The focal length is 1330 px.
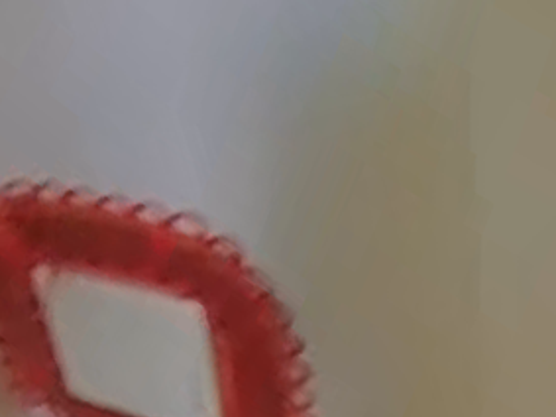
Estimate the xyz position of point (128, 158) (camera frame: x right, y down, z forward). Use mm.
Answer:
(-60, -20, 539)

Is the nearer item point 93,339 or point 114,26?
point 114,26

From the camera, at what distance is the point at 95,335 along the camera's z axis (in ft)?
1.978

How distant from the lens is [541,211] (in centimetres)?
53.1

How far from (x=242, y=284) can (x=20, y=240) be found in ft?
0.384

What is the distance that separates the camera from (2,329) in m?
0.644

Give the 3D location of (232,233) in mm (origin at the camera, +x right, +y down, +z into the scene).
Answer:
(-18, 10, 535)

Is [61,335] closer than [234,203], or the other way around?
[234,203]

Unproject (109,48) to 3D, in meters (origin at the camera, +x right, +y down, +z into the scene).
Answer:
(-0.065, -0.061, 0.515)

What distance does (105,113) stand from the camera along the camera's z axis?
0.535 meters

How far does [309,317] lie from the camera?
1.811 ft

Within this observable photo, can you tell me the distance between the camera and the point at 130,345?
59.7 cm

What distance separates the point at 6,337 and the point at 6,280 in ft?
0.126

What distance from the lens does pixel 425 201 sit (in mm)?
528

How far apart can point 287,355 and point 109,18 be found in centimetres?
16.0

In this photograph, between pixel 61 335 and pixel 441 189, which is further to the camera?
pixel 61 335

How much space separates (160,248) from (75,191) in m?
0.042

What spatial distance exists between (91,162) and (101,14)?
66mm

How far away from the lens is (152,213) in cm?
54.2

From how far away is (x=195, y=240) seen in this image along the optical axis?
542 millimetres

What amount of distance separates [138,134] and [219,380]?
122 mm
